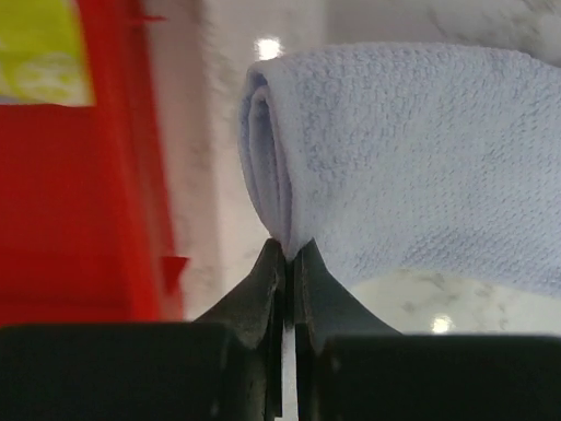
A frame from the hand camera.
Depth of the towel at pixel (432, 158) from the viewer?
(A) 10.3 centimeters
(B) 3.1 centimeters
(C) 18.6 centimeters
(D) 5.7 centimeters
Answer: C
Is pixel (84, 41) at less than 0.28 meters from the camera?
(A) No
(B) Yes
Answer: B
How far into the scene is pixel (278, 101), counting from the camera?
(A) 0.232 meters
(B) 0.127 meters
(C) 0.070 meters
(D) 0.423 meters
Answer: B
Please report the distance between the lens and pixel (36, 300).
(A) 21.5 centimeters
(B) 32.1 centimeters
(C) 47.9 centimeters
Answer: B
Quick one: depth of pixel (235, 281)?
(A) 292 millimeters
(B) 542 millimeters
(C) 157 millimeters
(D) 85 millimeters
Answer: A
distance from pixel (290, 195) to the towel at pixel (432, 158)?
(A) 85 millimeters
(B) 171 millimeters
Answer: A
